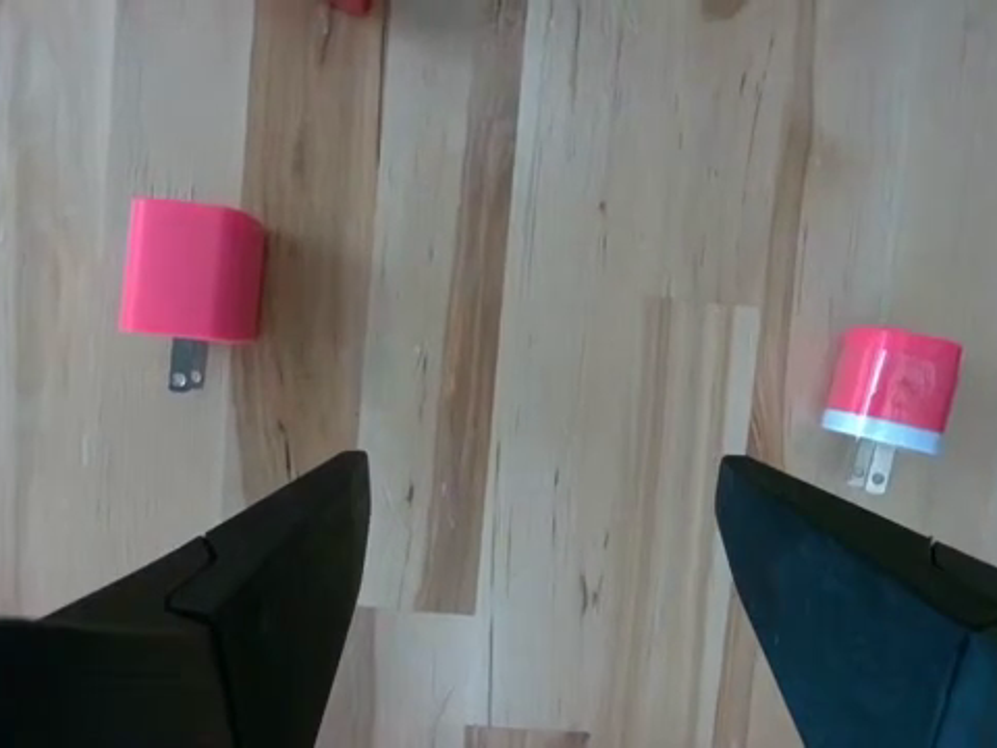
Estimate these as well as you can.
Give the sideways, vertical and forward/back distances from the fingertips to the red charger at <192, 300>. Roughly is fine. Reply in plain English.

In the end effector's own frame, reaching the red charger at <192, 300> takes a move of 4 inches left, 0 inches up and 3 inches forward.

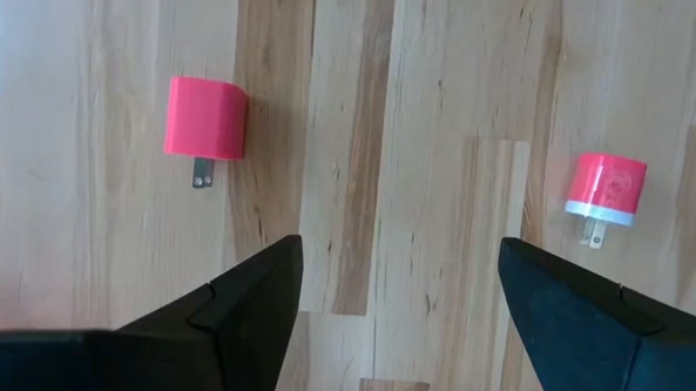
Give the sideways, vertical and forward/back distances from the fingertips to the red charger at <207, 109>. Roughly is fine. Reply in plain English.

In the end effector's own frame, reaching the red charger at <207, 109> takes a move of 4 inches left, 1 inch up and 4 inches forward.

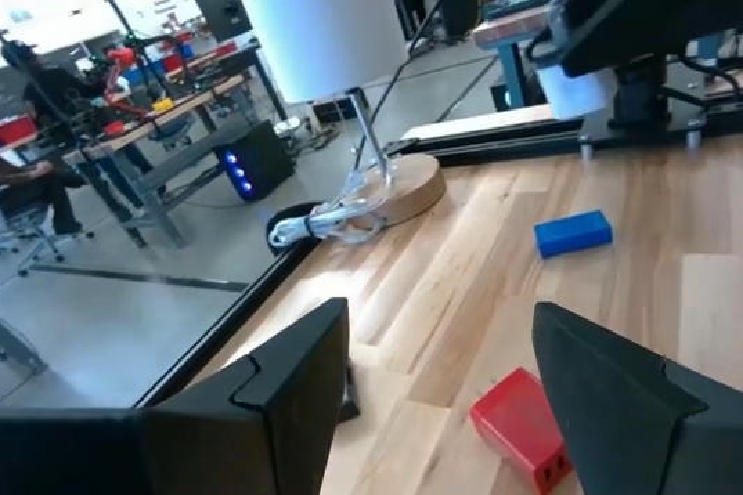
Give the sideways, vertical and forward/back distances from the fingertips to the red block at <512, 416>. Roughly is fine. Reply in plain English.

In the end effector's own frame, reaching the red block at <512, 416> takes a move of 2 inches right, 5 inches down and 5 inches forward.

